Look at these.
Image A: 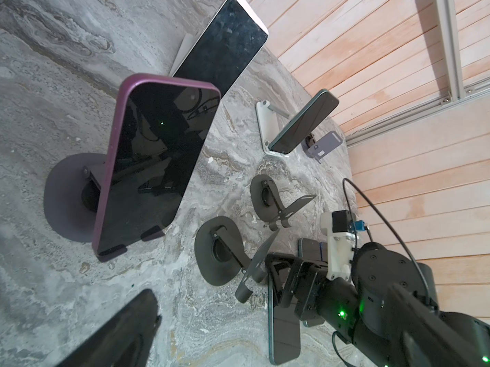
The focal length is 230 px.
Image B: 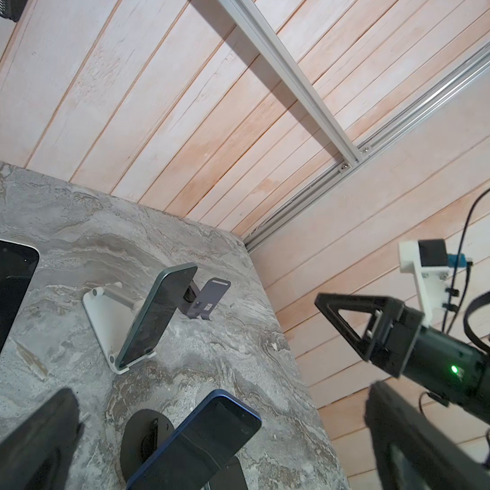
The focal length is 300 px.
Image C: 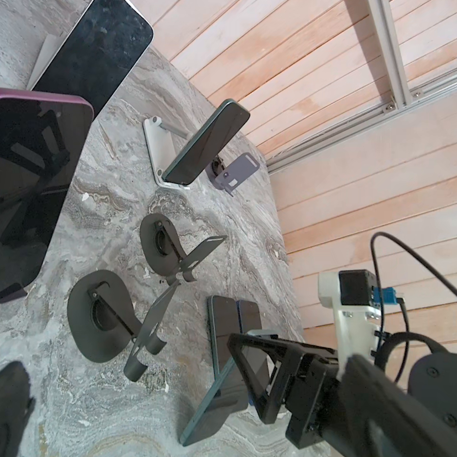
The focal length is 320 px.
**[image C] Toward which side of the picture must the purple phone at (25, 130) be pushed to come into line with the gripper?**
right

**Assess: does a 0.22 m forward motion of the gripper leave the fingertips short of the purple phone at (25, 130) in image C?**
no

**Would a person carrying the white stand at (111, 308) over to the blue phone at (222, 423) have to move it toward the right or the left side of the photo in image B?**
right

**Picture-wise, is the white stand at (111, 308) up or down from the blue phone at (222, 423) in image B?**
up

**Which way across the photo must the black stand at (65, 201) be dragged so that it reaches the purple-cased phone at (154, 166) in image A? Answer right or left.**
right

